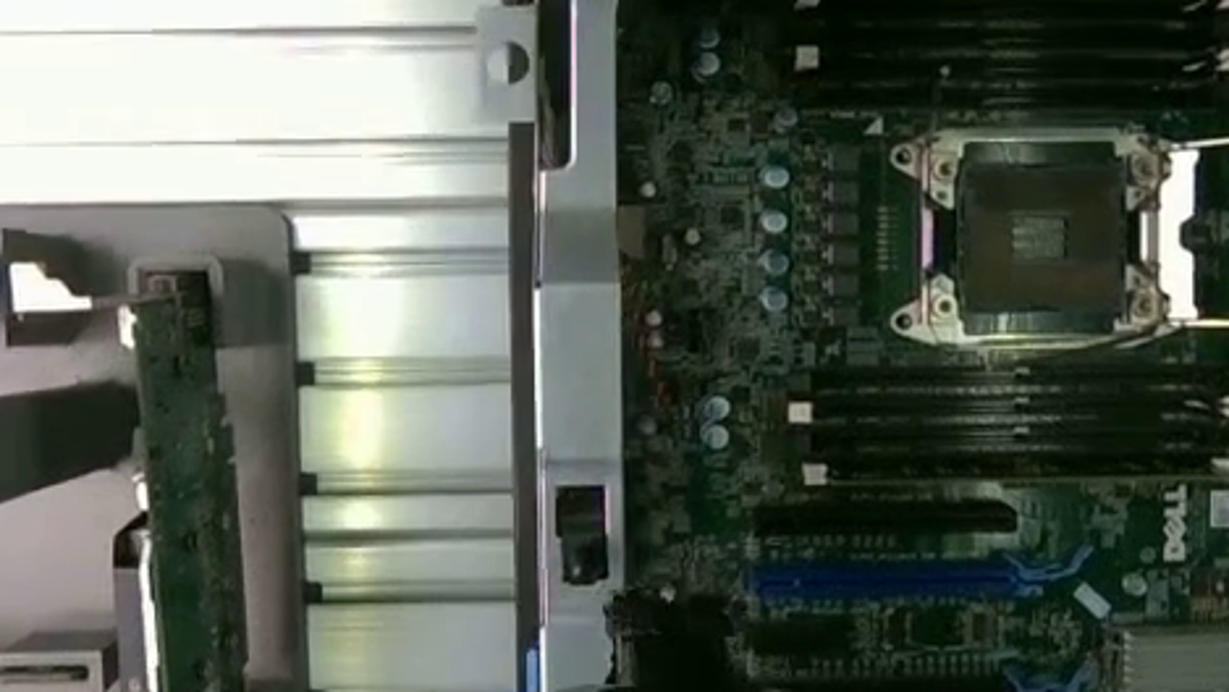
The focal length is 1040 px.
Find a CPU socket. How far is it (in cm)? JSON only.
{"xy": [1036, 224], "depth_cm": 35.0}
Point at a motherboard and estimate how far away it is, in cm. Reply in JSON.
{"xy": [1028, 284], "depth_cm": 35.1}
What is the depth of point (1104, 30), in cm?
34.8
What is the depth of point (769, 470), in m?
0.353
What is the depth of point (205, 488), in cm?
32.2
